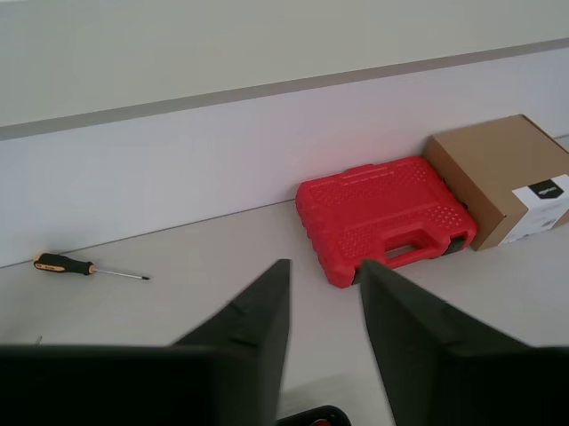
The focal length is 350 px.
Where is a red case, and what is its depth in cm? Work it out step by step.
Position in the image: (370, 210)
Opposite edges: (311, 239), (451, 193)
Size in pixels = sqrt((451 - 311)^2 + (239 - 193)^2) = 147 px
Physical size ≈ 26.9 cm
Distance = focal length * physical size / size in pixels = 350 * 26.9 / 147 = 64.0 cm
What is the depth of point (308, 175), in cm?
65.3
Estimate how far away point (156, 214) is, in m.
0.604
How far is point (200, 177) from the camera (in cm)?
57.1
